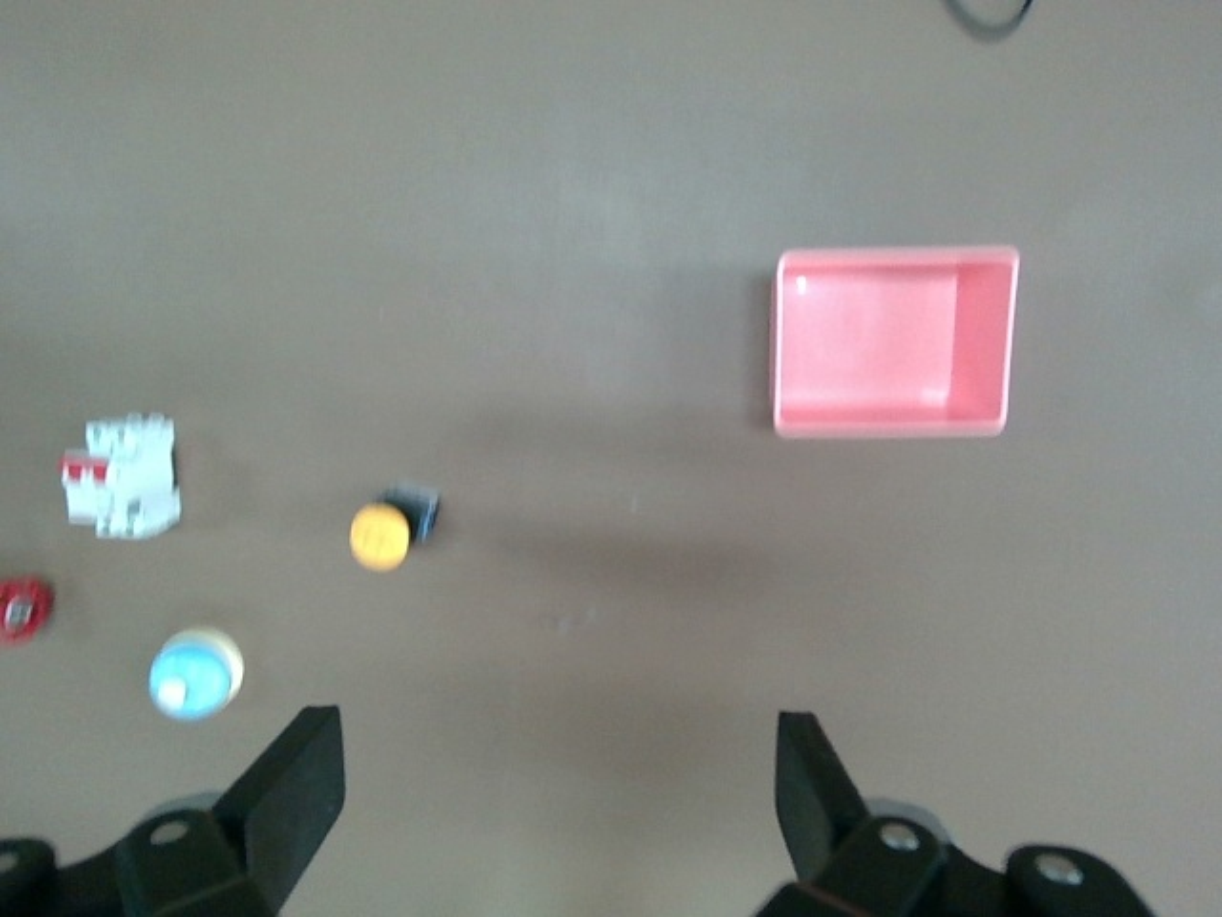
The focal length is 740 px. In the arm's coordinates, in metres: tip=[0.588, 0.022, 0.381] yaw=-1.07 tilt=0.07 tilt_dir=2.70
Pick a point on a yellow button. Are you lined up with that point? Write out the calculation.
Yellow button: at (379, 535)
Going straight down, the gripper lands at: (624, 461)
Gap right in the image ≈ -0.157 m
Gap up in the image ≈ -0.034 m
Image right, in the arm's axes = (cos(yaw), sin(yaw)) = (cos(-1.07), sin(-1.07)) = (0.480, -0.877)
Image up, in the arm's axes = (-sin(yaw), cos(yaw)) = (0.877, 0.480)
Move = gap right × image right + gap up × image up = -0.157 × (0.480, -0.877) + (-0.034) × (0.877, 0.480) = (-0.105, 0.121) m
Target = tip + move = (0.588, 0.022) + (-0.105, 0.121) = (0.483, 0.143) m
Distance to move = √((-0.105)² + 0.121²) = 0.160 m
Lined up (within 0.02 m)? 0.160 ≥ 0.02, so no
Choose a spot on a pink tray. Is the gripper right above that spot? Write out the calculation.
Pink tray: at (888, 335)
Going straight down, the gripper lands at: (624, 461)
Gap right in the image ≈ 0.185 m
Gap up in the image ≈ 0.089 m
Image right, in the arm's axes = (cos(yaw), sin(yaw)) = (cos(-1.07), sin(-1.07)) = (0.480, -0.877)
Image up, in the arm's axes = (-sin(yaw), cos(yaw)) = (0.877, 0.480)
Move = gap right × image right + gap up × image up = 0.185 × (0.480, -0.877) + 0.089 × (0.877, 0.480) = (0.167, -0.120) m
Target = tip + move = (0.588, 0.022) + (0.167, -0.120) = (0.755, -0.098) m
Distance to move = √(0.167² + (-0.120)²) = 0.206 m
Lined up (within 0.02 m)? 0.206 ≥ 0.02, so no
